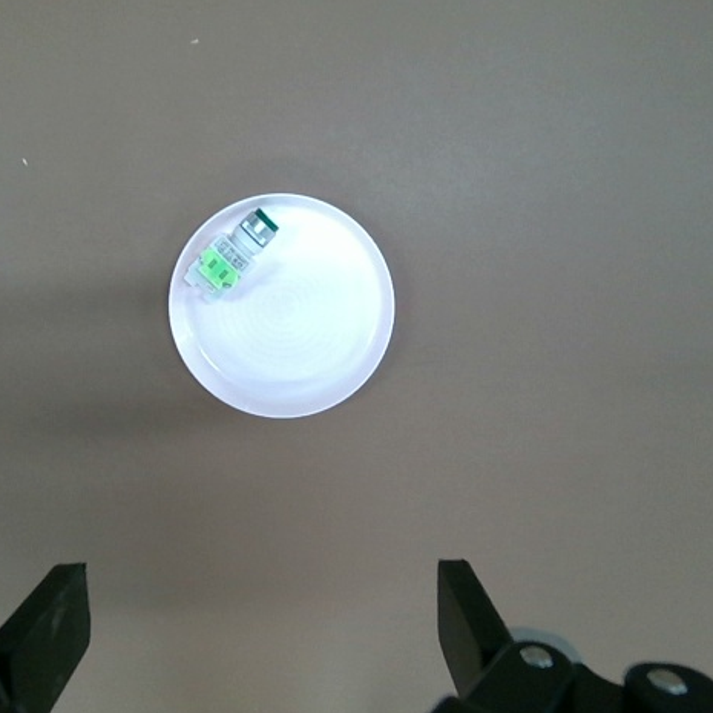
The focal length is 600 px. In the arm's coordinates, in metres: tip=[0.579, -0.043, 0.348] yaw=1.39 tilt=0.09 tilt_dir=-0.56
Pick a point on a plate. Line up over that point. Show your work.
Plate: pixel (293, 339)
Where the gripper would land: (299, 344)
Offset right in the picture ≈ -0.006 m
Offset up in the picture ≈ 0.004 m
Picture right, in the arm's axes = (cos(yaw), sin(yaw)) = (cos(1.39), sin(1.39)) = (0.180, 0.984)
Picture up, in the arm's axes = (-sin(yaw), cos(yaw)) = (-0.984, 0.180)
Move = offset right × picture right + offset up × picture up = -0.006 × (0.180, 0.984) + 0.004 × (-0.984, 0.180) = (-0.005, -0.005) m
New position = tip + move = (0.579, -0.043) + (-0.005, -0.005) = (0.574, -0.048) m
Distance to move = √((-0.005)² + (-0.005)²) = 0.007 m
Already lined up (within 0.02 m)? 0.007 < 0.02, so yes
